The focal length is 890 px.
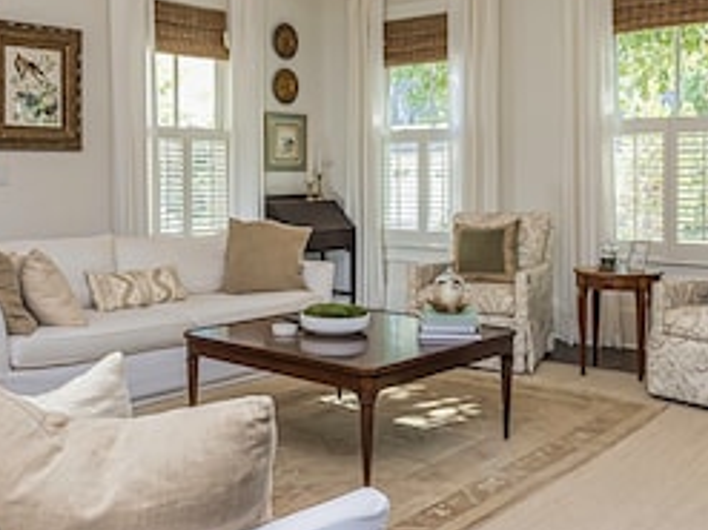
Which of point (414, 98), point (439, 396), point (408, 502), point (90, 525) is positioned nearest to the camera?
point (90, 525)

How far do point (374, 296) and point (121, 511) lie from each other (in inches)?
234

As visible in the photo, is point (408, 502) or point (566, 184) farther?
point (566, 184)

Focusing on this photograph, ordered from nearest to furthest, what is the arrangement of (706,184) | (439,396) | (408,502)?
(408,502) < (439,396) < (706,184)

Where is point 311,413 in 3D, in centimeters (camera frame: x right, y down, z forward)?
(-22, 71, 443)

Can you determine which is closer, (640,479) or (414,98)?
(640,479)

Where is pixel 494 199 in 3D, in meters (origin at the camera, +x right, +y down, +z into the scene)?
(1.00, -0.49, 6.45)

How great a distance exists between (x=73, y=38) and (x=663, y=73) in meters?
3.82

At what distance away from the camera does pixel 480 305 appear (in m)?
5.46

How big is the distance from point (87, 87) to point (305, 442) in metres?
2.96

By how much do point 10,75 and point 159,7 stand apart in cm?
128

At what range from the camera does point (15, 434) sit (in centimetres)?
133

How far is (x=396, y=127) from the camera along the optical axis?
7010 millimetres

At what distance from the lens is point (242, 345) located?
3764 mm

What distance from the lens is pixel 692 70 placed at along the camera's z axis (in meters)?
5.66

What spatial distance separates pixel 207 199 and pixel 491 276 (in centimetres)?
214

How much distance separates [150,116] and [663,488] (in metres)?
3.94

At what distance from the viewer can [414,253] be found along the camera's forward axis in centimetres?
703

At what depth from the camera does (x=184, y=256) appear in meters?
5.43

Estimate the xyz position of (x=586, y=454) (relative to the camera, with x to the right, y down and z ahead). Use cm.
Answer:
(96, 77, 392)

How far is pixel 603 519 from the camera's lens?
3.24 metres

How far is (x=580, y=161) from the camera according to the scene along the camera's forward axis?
237 inches

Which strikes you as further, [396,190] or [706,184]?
[396,190]
